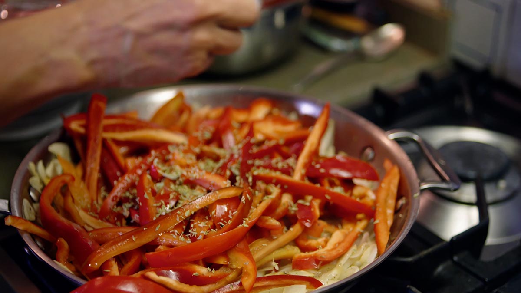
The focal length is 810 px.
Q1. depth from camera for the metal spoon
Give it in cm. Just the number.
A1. 88.1

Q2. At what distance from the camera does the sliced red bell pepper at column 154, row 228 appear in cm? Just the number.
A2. 55.5

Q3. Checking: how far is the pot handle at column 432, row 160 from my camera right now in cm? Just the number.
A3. 62.3

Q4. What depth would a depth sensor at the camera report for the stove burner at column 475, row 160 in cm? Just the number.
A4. 69.8

